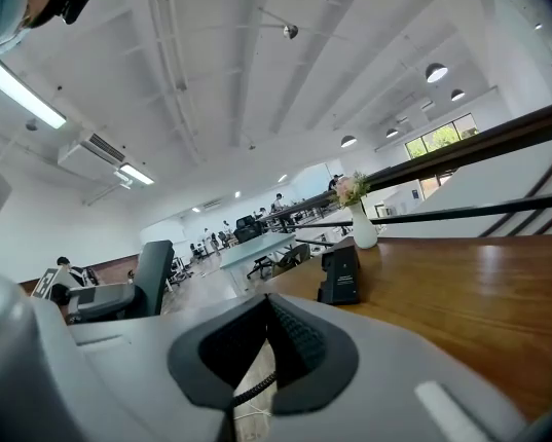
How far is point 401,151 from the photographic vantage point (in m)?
5.36

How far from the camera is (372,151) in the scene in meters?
5.80

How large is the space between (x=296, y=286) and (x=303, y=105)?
17.328 ft

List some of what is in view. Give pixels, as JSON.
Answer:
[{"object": "tabletop", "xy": [476, 290]}]

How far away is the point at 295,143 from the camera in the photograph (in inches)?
215.24

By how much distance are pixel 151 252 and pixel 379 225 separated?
1.09 meters

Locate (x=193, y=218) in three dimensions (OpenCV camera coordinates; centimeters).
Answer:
(-328.5, -10.4, 577.0)

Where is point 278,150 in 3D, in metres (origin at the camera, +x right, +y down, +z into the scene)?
(0.086, -2.578, 5.412)

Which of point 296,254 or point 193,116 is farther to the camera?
point 193,116

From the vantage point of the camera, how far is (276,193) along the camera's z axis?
5.98 m

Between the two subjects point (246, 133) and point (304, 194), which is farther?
point (304, 194)

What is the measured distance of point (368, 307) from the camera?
0.40 m

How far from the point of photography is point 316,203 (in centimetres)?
138.5

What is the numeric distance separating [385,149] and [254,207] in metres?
6.18

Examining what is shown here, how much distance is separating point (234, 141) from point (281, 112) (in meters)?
1.82

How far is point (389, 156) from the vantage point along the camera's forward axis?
5584 millimetres

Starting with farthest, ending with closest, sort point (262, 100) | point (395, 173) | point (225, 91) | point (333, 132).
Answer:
1. point (333, 132)
2. point (262, 100)
3. point (225, 91)
4. point (395, 173)

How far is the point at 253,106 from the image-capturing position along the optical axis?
365.8 cm
